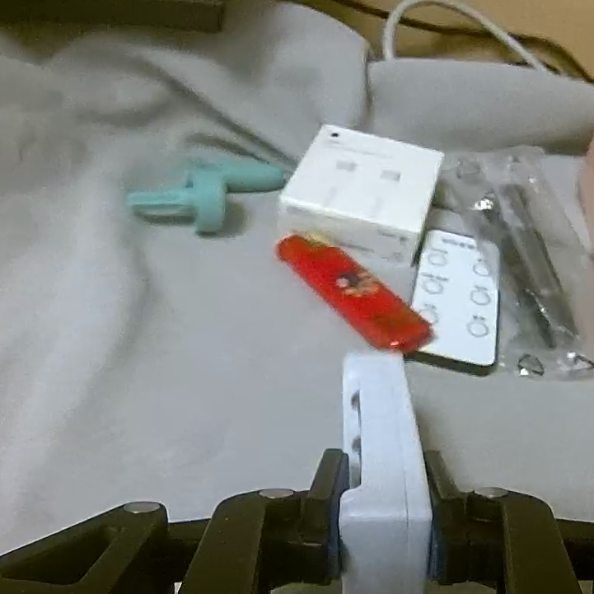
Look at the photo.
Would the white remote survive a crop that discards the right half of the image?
No.

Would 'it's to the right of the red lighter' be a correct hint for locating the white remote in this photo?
Yes.

